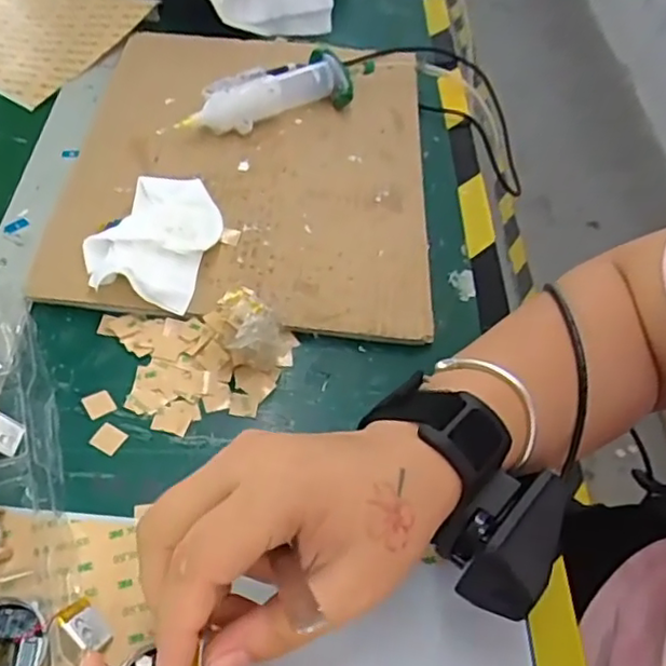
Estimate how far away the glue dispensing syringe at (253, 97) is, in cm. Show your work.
Edge pixels: (174, 125), (350, 78)
True span ≈ 13.9 cm
Apparent span = √((350 − 174)² + (125 − 78)²) = 182 px
Focal length ≈ 660 px
Distance = focal length × true span / apparent span = 660 × 13.9 / 182 = 50.4 cm
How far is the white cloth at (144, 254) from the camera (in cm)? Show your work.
Edge pixels: (197, 178), (142, 299)
True span ≈ 8.6 cm
Apparent span = √((197 − 142)² + (299 − 178)²) = 133 px
Distance = focal length × true span / apparent span = 660 × 8.6 / 133 = 42.7 cm
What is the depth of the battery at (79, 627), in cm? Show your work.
Edge pixels: (67, 605), (104, 648)
True span ≈ 2.5 cm
Apparent span = √((104 − 67)² + (648 − 605)²) = 57 px
Distance = focal length × true span / apparent span = 660 × 2.5 / 57 = 28.9 cm
